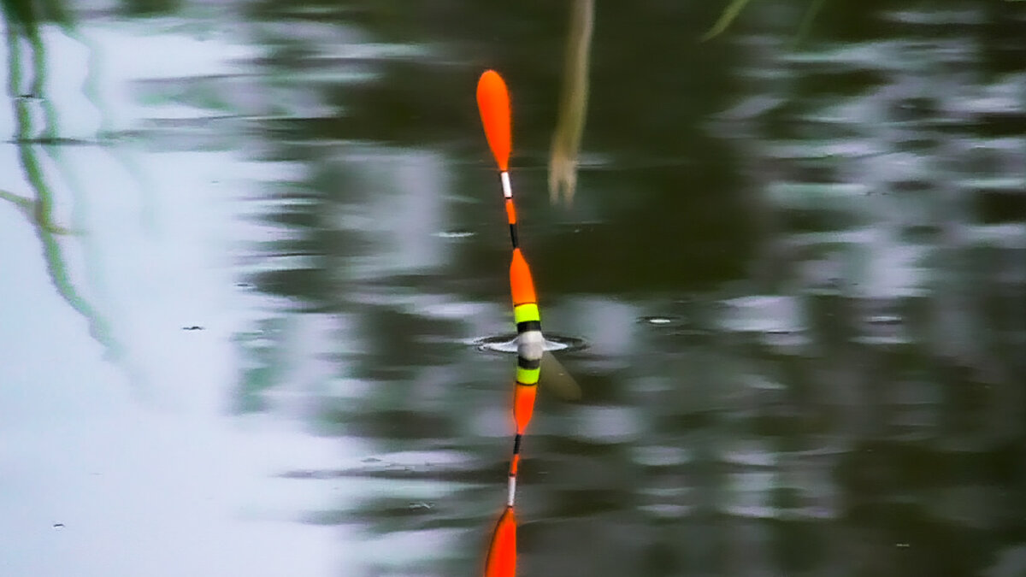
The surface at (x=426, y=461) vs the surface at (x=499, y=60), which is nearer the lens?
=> Between the surface at (x=426, y=461) and the surface at (x=499, y=60), the lens is nearest to the surface at (x=426, y=461).
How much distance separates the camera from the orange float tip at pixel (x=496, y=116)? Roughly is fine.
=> The z-distance from the camera to the orange float tip at pixel (x=496, y=116) is 612 mm.
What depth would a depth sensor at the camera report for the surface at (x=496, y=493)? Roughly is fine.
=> Seen from the camera, the surface at (x=496, y=493) lies at a depth of 545 mm.
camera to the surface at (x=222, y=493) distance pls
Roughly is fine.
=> From the lens, the surface at (x=222, y=493) is about 544 mm away.
